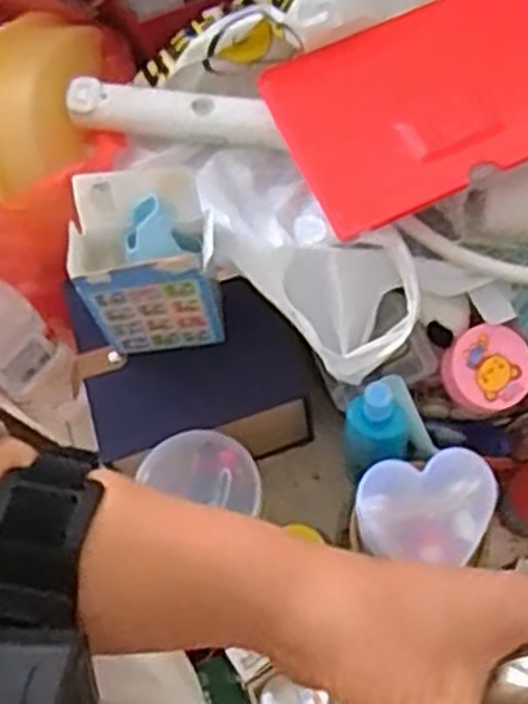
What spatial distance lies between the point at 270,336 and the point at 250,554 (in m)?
0.391

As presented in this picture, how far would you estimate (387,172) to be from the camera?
1.914 feet

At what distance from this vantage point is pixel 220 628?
327 millimetres

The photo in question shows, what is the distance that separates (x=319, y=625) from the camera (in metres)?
0.309

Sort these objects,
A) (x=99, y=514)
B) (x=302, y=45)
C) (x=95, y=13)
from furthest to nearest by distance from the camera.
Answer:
(x=95, y=13) → (x=302, y=45) → (x=99, y=514)

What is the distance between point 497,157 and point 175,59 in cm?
24.7

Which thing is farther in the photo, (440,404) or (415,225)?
(440,404)

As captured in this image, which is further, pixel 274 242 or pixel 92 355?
pixel 92 355

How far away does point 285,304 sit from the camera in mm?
578

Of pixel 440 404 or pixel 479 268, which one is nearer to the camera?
pixel 479 268

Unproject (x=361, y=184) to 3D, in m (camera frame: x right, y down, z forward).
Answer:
(0.066, -0.113, 0.588)

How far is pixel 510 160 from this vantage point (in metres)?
0.571

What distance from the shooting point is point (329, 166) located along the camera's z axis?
1.994 feet

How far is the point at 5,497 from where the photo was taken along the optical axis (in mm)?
329

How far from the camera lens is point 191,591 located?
1.057ft

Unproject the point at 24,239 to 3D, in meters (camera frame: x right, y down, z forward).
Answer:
(-0.177, -0.086, 0.677)

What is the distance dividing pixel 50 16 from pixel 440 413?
43.6 centimetres

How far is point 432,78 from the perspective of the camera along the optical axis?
611 millimetres

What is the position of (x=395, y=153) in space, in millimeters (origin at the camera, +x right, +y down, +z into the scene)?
(90, -136, 590)

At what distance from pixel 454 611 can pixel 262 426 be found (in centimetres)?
43.9

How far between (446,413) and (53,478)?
39.9 cm

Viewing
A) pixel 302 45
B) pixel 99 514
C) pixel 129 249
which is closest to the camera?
pixel 99 514

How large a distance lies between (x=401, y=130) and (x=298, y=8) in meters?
0.121
